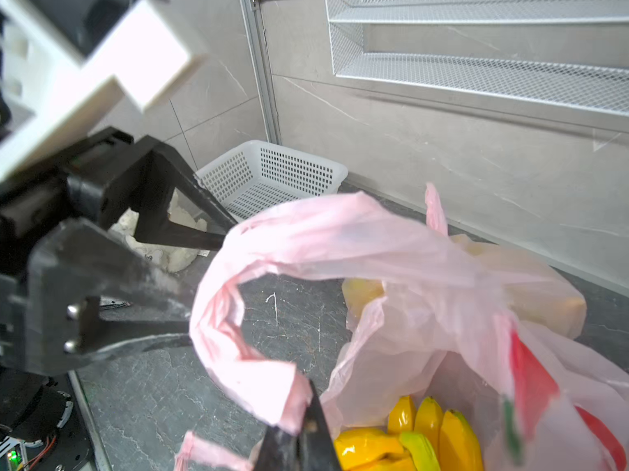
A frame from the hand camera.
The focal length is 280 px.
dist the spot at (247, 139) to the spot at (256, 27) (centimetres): 28
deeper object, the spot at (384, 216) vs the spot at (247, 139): spot at (247, 139)
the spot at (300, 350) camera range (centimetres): 46
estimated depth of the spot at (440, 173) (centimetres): 61
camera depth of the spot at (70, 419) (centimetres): 41
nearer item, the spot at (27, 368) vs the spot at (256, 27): spot at (27, 368)
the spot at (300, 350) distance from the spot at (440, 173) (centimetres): 45
